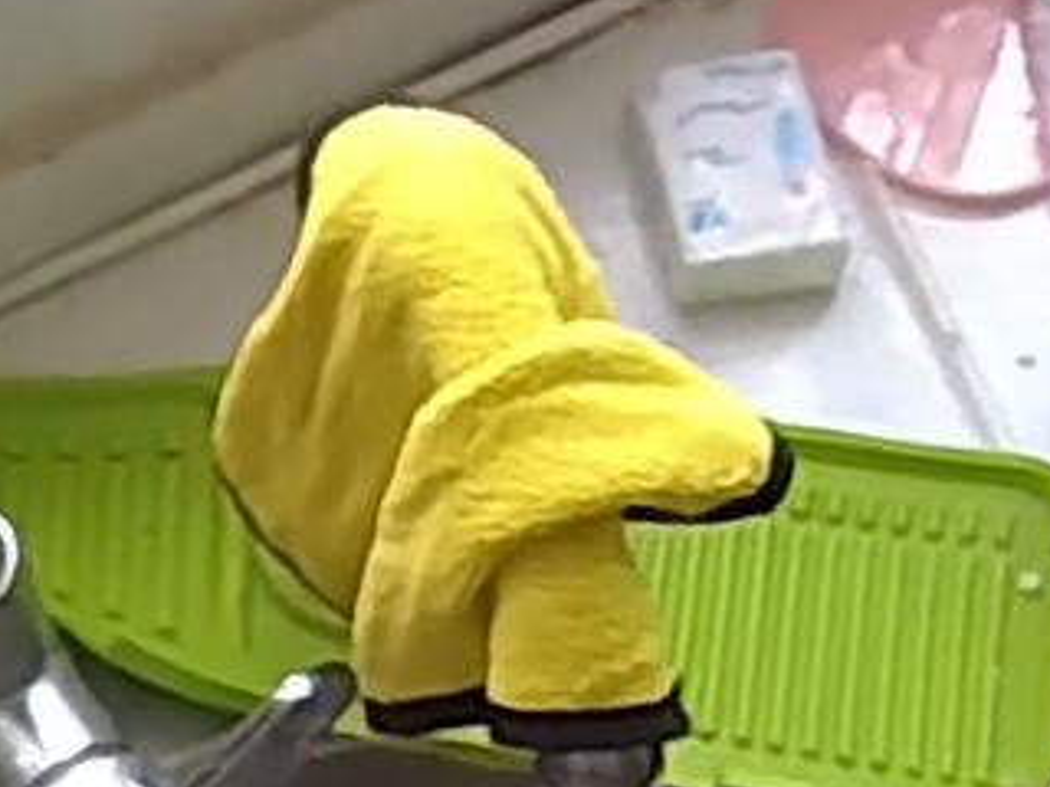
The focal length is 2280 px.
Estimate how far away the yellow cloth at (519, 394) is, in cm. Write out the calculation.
Edges: (428, 105), (428, 733)
Real size ≈ 12.1 cm
Apparent size = 733 − 105 = 628 px
Depth = focal length × real size ÷ apparent size = 2280 × 12.1 ÷ 628 = 43.9 cm
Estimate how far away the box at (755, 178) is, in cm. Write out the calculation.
Edges: (718, 57), (764, 302)
Real size ≈ 7.6 cm
Apparent size = √((764 − 718)² + (302 − 57)²) = 249 px
Depth = focal length × real size ÷ apparent size = 2280 × 7.6 ÷ 249 = 69.6 cm
